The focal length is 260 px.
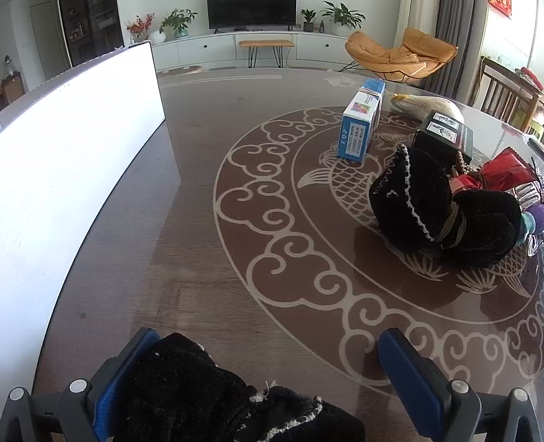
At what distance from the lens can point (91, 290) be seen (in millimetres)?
124

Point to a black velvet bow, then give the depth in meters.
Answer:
(232, 419), 0.063 meters

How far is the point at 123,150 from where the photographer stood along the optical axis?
0.20m

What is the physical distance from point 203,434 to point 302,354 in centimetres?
5.9

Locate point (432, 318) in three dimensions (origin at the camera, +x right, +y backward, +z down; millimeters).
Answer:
(88, -115, 50)

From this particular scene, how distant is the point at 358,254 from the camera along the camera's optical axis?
5.65 inches

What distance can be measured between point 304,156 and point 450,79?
8.564 ft

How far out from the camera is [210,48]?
84.77 inches

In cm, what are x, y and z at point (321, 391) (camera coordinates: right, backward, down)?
(2.2, -9.3, 7.2)

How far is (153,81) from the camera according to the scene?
0.23 meters

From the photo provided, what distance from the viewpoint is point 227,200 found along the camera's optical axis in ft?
0.57

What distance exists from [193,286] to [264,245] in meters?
0.05

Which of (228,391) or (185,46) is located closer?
(228,391)

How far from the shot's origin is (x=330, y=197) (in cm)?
17.6

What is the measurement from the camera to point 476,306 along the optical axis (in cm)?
11.8

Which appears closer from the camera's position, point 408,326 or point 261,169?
point 408,326

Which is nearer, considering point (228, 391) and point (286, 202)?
point (228, 391)

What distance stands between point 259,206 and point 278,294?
0.210 ft
